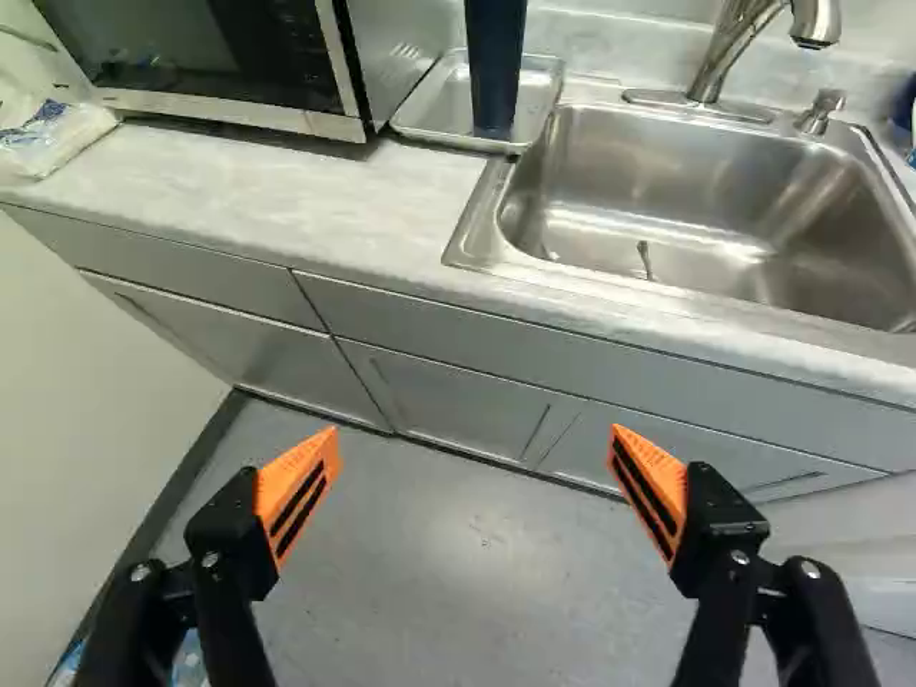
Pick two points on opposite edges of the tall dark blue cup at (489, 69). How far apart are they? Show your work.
True size ~ 7.1 cm
Opposite edges: (471, 69), (518, 69)
Apparent size = 518 - 471 = 47 px
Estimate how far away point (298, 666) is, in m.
0.895
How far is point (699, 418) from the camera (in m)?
0.501
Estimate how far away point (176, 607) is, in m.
0.101
